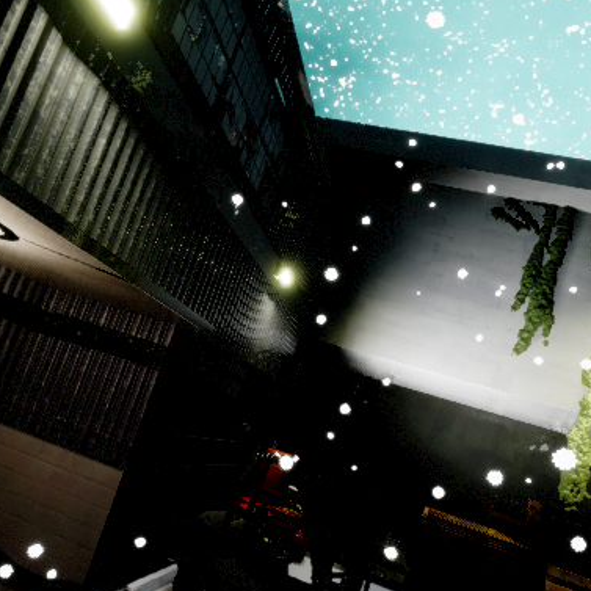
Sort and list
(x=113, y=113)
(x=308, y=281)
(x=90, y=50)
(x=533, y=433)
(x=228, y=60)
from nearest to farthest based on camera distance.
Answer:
(x=90, y=50) < (x=113, y=113) < (x=228, y=60) < (x=308, y=281) < (x=533, y=433)

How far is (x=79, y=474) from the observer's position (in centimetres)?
595

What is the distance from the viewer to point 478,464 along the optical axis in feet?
49.7

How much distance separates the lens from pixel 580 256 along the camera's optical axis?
12.7 meters

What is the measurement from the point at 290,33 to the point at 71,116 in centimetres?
419

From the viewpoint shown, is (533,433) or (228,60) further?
(533,433)

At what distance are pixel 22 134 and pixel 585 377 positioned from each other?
12.3 metres

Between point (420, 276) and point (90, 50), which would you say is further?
point (420, 276)

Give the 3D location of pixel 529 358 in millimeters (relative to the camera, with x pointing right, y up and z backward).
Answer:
(5694, -1594, -12139)

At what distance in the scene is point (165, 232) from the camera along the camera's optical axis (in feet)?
18.5

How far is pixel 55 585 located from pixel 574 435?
1097cm

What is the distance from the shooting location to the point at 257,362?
9659 millimetres

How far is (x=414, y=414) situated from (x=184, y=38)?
13362mm

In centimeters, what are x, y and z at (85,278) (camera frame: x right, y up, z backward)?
(-206, 14, -498)

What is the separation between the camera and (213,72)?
620 cm

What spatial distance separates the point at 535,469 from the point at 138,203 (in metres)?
14.6

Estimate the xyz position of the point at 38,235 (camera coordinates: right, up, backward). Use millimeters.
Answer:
(-1883, 409, -3760)

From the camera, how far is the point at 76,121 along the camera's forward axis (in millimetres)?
4133

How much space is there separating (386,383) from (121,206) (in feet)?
14.9

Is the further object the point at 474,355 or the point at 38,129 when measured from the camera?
the point at 474,355

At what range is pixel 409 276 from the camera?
13400mm

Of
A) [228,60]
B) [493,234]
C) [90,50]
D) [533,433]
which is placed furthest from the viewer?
[533,433]
